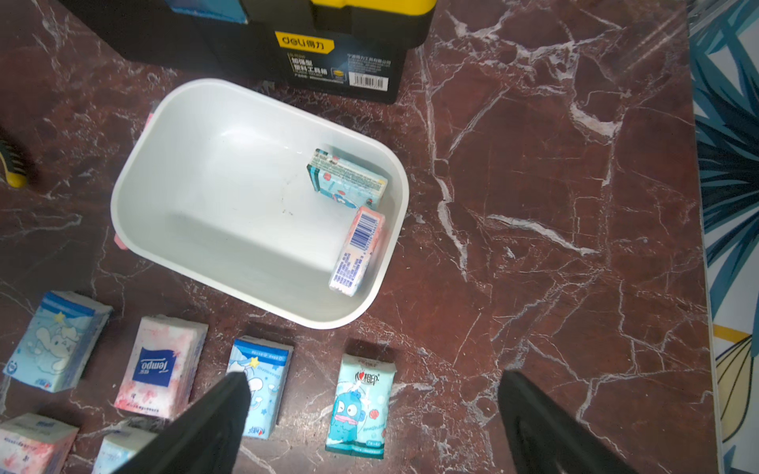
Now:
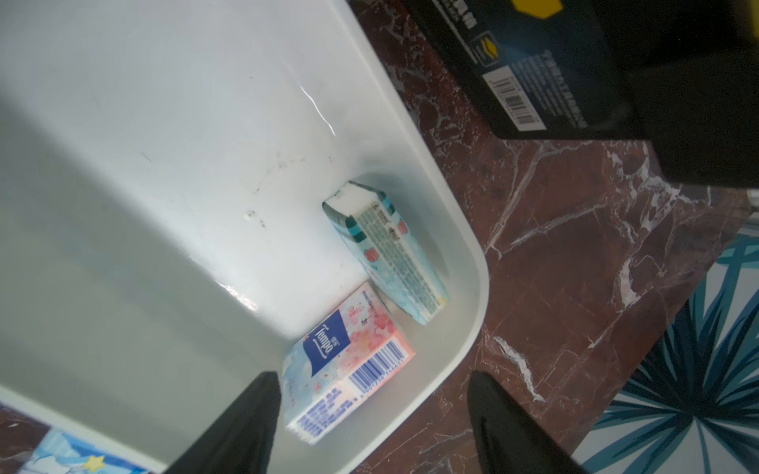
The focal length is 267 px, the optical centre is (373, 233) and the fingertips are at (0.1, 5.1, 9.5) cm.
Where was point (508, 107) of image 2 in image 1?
[370, 86]
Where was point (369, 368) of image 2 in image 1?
[359, 234]
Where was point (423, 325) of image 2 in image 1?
[378, 198]
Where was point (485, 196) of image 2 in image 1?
[408, 136]
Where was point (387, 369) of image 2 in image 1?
[371, 231]
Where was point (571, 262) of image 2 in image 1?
[513, 135]
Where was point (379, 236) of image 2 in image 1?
[326, 166]
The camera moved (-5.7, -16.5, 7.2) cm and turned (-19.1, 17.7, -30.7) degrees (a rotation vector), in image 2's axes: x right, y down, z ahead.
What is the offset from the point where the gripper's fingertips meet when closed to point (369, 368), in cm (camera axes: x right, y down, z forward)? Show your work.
In image 1: (359, 234)
Lens distortion: small
Without the rotation = (359, 234) rotated by (19.1, -17.7, 30.7) degrees = (299, 110)
Parallax in y = 110 − 368 = -258 px
Pixels from centre = 110 − 233 = -123 px
Depth = (focal length × move down − pixels from centre × move ahead) ÷ parallax = (267 × (-16.5) − (-123) × 7.2) ÷ (-258) = (-4405.5 − (-885.6)) ÷ (-258) = -3519.9 ÷ (-258) = 13.6 cm
Right of the camera ≈ -0.2 cm
Down from the camera ≈ 6.4 cm
Offset = (right, down, depth) − fingertips = (-0.2, 6.4, 13.6) − (0.1, 5.1, 9.5) = (-0.3, 1.3, 4.1) cm
Between the fingers? no
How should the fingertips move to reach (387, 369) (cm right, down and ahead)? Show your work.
In image 1: (371, 231)
Lens distortion: small
Without the rotation = (371, 231) rotated by (19.1, -17.7, 30.7) degrees = (313, 115)
Parallax in y = 115 − 369 = -254 px
Pixels from centre = 115 − 233 = -118 px
Depth = (focal length × move down − pixels from centre × move ahead) ÷ parallax = (267 × (-16.5) − (-118) × 7.2) ÷ (-254) = (-4405.5 − (-849.6)) ÷ (-254) = -3555.9 ÷ (-254) = 14.0 cm
Right of the camera ≈ 0.8 cm
Down from the camera ≈ 6.7 cm
Offset = (right, down, depth) − fingertips = (0.8, 6.7, 14.0) − (0.1, 5.1, 9.5) = (0.7, 1.6, 4.5) cm
Between the fingers? no
